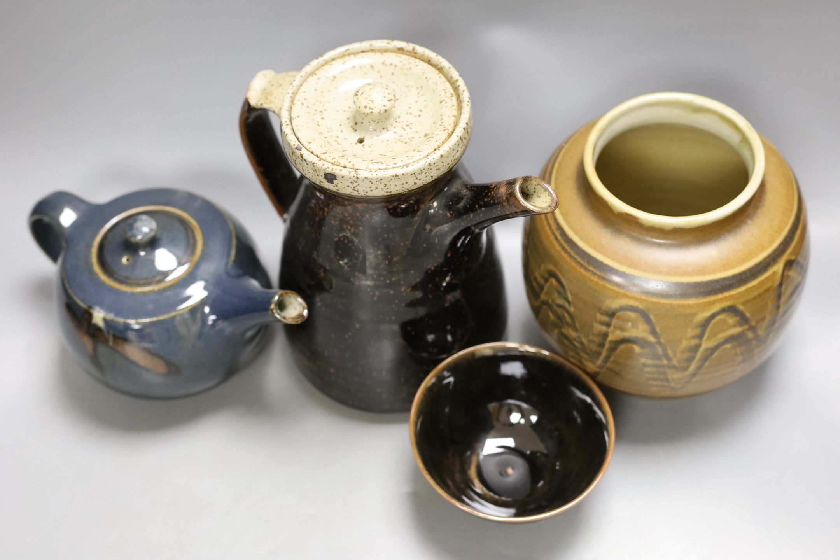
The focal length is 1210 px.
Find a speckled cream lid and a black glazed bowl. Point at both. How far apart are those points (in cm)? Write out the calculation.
Speckled cream lid: at (370, 118), depth ≈ 70.1 cm
Black glazed bowl: at (511, 431), depth ≈ 80.5 cm
Difference in the image plane ≈ 21.4 cm
Depth difference = 80.5 - 70.1 = 10.4 cm
Distance = √(difference in the image plane² + depth difference²) = √(21.4² + 10.4²) = 23.8 cm
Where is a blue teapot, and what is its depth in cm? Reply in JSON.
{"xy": [158, 289], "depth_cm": 77.5}
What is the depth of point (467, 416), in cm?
80.0
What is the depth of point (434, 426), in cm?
77.8
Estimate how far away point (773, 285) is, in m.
0.712
